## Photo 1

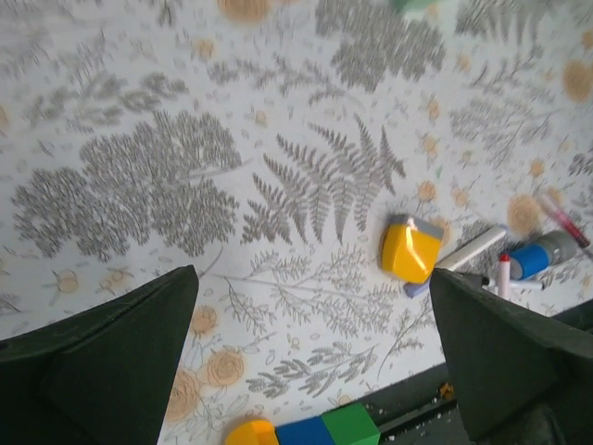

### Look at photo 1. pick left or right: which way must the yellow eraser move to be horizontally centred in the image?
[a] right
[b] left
b

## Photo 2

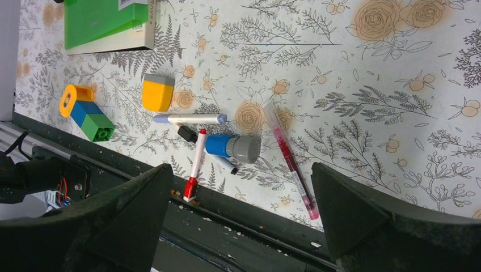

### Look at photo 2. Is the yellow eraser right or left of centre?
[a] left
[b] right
a

